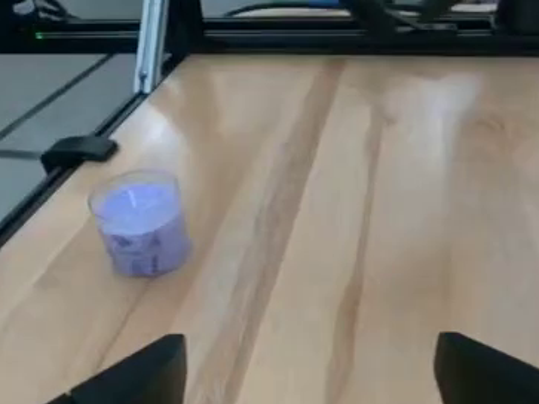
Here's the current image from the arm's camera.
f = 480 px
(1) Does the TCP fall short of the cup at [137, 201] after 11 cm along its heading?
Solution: yes
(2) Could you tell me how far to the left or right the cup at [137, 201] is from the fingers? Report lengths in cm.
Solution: left: 8.3 cm
